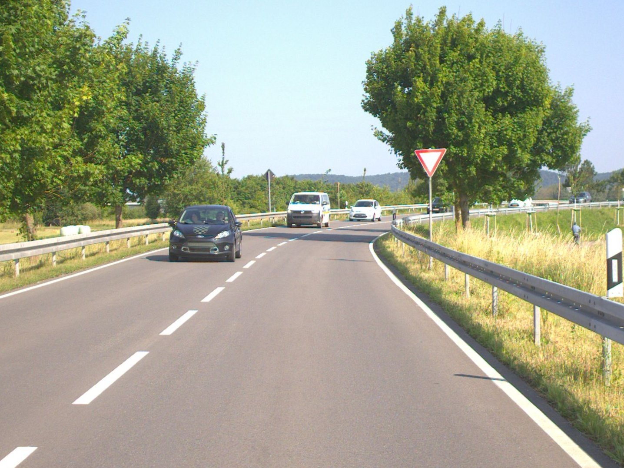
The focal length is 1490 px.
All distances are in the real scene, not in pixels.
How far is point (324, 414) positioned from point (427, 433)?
3.77ft

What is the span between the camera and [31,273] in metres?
28.6

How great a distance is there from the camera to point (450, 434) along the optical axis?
9.88 meters

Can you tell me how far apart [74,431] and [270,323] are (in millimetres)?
8901

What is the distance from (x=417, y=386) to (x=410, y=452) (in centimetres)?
331

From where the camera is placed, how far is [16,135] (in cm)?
3157

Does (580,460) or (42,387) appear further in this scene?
(42,387)

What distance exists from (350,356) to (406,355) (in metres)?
0.61

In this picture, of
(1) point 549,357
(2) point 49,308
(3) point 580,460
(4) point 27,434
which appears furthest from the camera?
(2) point 49,308

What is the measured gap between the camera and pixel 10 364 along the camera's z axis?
543 inches

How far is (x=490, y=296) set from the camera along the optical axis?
23.8 m

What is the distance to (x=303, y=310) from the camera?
68.0ft

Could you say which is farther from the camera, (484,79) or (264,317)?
(484,79)

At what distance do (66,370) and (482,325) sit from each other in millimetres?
6398

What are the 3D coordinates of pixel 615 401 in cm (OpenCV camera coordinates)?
(233, 128, 1141)

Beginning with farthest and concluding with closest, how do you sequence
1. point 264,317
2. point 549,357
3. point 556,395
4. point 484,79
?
1. point 484,79
2. point 264,317
3. point 549,357
4. point 556,395

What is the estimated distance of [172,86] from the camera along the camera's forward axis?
59575mm

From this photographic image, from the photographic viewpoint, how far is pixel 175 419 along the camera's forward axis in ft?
34.0

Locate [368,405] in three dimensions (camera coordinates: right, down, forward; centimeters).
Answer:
(43, 129, 1127)

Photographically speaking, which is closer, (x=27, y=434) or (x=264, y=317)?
(x=27, y=434)

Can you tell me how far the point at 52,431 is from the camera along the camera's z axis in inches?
392

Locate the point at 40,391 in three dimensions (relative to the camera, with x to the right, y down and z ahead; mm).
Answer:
(-2171, 1253, 11954)

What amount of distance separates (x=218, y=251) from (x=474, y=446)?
2989 cm
